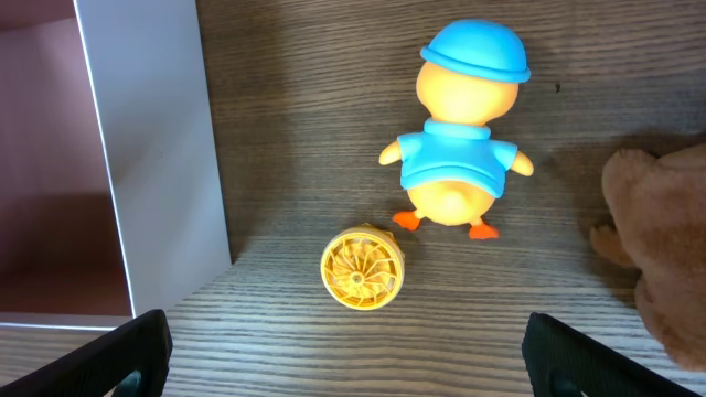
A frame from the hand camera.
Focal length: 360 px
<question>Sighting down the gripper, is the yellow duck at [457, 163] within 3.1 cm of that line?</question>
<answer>nope</answer>
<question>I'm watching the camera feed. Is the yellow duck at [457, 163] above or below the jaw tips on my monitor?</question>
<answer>above</answer>
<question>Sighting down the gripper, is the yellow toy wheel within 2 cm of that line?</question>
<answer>nope</answer>
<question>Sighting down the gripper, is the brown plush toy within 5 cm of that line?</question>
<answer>nope</answer>
